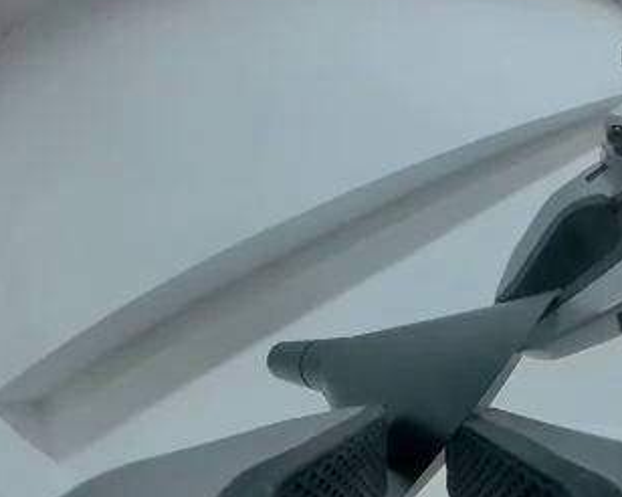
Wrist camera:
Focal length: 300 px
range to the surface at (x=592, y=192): 11.7 cm
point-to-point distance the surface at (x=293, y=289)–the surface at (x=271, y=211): 20.2 cm
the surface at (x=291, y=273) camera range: 74.9 cm
